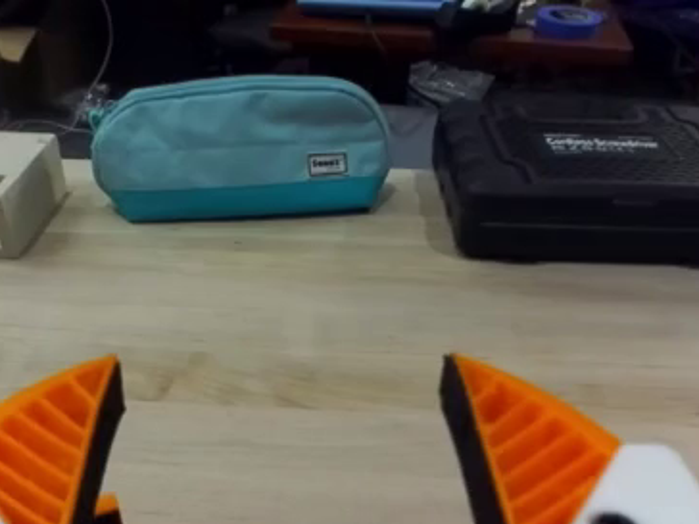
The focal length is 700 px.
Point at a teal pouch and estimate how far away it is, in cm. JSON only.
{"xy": [241, 142], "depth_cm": 54.3}
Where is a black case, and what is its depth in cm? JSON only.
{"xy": [605, 177], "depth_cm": 49.2}
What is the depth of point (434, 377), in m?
0.422
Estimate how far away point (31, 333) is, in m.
0.455
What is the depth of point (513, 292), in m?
0.489
